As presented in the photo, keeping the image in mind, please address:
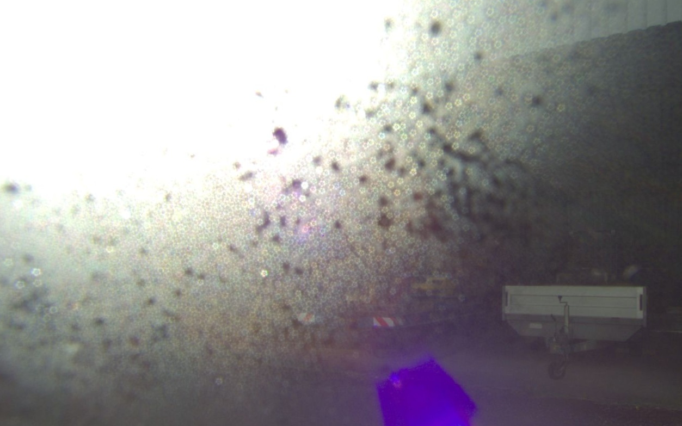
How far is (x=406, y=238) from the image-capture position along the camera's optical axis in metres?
14.0

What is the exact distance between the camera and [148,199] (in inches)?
976

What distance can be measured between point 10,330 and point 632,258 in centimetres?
1886

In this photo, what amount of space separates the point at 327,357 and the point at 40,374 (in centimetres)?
421

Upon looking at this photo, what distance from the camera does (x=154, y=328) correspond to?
10583mm

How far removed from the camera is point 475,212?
21.4m

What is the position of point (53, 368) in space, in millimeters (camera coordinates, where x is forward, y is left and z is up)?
(7932, 4366, -2270)

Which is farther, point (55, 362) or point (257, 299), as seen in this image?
point (257, 299)

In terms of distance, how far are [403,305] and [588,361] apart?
2.96 metres

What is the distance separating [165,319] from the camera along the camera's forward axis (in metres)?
10.7

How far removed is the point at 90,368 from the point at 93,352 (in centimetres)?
156

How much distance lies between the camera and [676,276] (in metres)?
16.8

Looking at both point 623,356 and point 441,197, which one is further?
point 441,197

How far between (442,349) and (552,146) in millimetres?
7683

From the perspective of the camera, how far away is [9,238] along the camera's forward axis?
1811cm

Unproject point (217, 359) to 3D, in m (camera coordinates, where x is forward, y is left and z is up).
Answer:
(8.46, 2.00, -2.27)

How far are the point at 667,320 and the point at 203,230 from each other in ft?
76.1

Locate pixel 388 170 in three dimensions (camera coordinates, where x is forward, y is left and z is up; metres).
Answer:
(17.93, -1.60, 1.35)

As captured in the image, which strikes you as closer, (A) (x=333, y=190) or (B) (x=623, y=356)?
(B) (x=623, y=356)

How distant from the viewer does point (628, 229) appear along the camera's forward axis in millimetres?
18522

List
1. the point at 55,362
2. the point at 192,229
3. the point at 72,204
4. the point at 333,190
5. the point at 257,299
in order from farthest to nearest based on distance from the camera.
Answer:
the point at 192,229 → the point at 72,204 → the point at 333,190 → the point at 257,299 → the point at 55,362

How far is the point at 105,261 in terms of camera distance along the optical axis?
21.1 meters

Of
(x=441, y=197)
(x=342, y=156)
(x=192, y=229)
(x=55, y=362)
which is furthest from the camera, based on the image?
(x=192, y=229)
